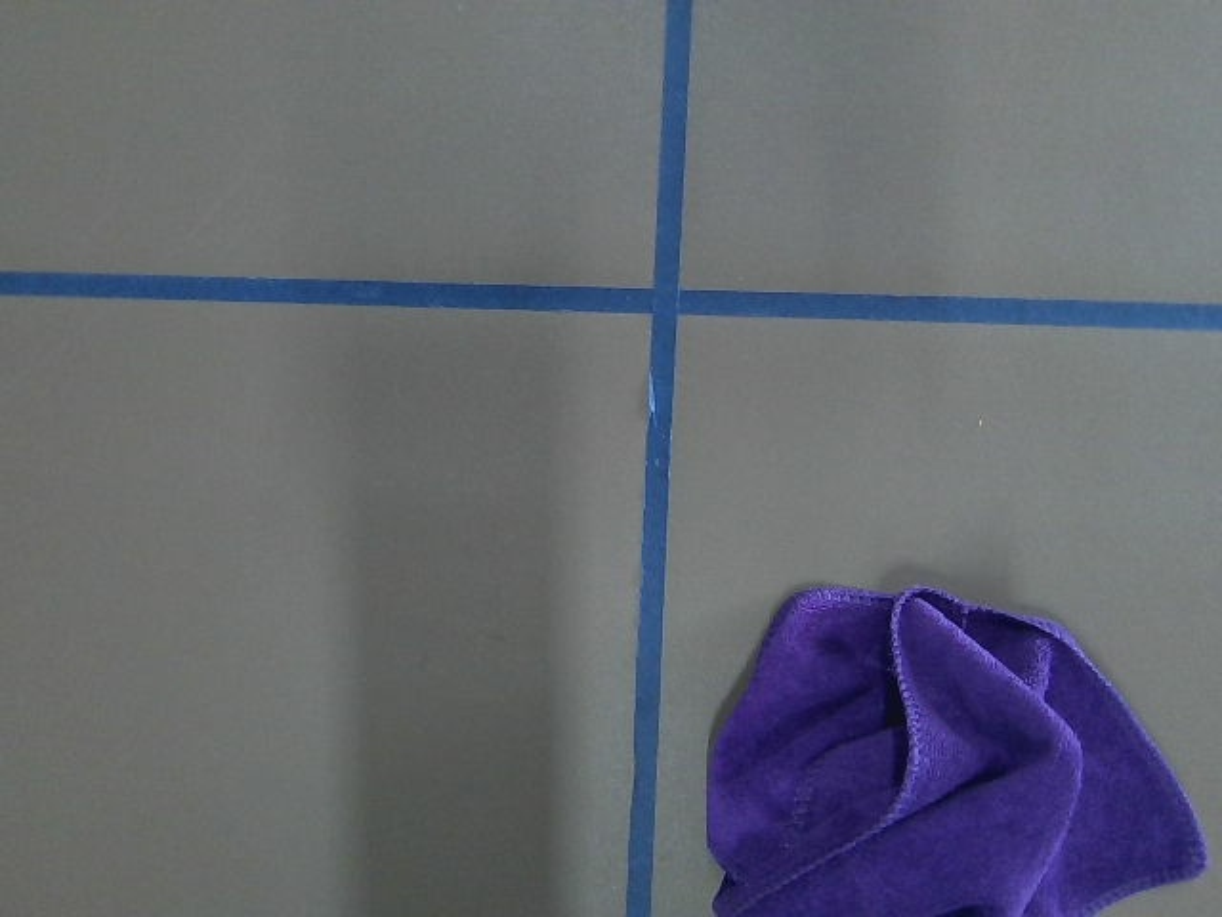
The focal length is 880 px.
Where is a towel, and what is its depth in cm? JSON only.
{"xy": [927, 755], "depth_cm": 30.3}
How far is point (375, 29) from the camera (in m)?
0.355
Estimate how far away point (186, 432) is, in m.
0.369
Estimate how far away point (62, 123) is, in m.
0.366
